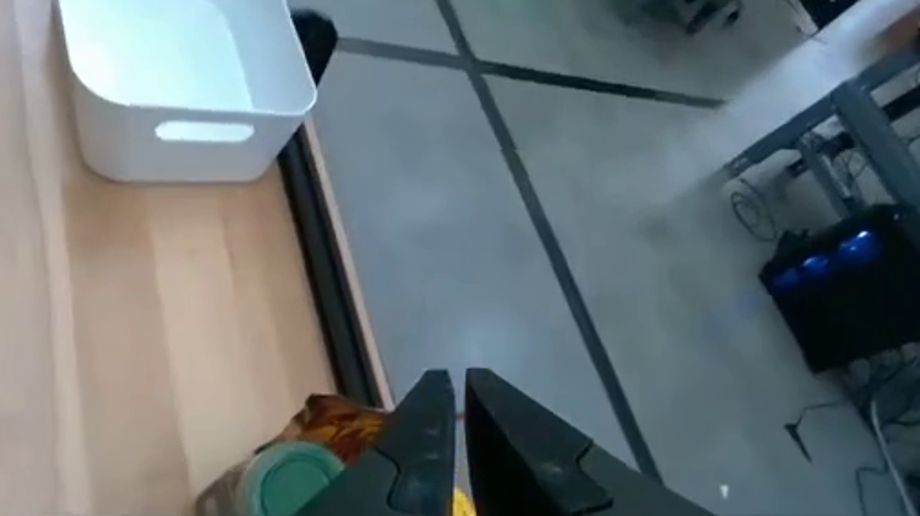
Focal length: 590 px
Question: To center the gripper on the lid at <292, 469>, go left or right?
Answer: Left

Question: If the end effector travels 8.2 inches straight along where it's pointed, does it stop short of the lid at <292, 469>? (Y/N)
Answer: N

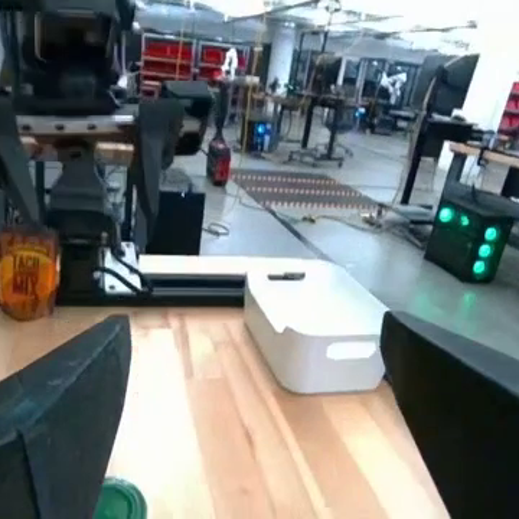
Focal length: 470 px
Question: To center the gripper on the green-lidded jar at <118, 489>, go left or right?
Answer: Left

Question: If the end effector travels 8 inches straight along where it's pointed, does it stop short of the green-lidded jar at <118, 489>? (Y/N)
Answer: N

